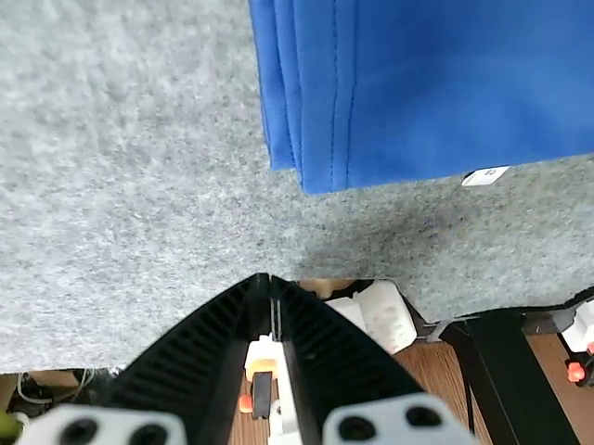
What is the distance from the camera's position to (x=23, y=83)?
0.123m

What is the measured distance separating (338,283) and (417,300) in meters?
0.051

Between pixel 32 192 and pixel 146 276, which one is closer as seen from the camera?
pixel 32 192

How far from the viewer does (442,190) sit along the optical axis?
177mm

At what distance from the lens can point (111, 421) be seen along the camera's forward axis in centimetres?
7.3

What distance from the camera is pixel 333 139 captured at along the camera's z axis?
0.139 meters

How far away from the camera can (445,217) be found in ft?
0.622

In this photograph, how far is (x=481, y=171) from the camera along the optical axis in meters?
0.170

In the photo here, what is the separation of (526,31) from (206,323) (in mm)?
122

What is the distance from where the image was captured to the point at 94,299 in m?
0.213

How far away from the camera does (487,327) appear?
261mm

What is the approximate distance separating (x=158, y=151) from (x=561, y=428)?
243 mm

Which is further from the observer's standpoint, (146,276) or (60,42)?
(146,276)

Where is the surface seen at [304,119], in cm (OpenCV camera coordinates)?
(0.6, -3.1, 13.2)

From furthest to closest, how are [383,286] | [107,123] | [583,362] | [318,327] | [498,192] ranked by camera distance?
[583,362], [383,286], [498,192], [107,123], [318,327]

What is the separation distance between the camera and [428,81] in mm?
131

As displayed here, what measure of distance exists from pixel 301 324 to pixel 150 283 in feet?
0.400

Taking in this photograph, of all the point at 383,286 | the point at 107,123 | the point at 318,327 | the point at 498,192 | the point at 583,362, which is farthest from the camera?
the point at 583,362

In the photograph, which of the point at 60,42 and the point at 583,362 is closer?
the point at 60,42

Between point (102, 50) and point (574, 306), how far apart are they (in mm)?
297

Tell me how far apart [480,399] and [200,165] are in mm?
218

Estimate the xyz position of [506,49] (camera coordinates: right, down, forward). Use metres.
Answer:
(0.065, -0.050, 0.126)

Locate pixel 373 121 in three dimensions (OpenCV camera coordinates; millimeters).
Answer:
(28, -31, 137)
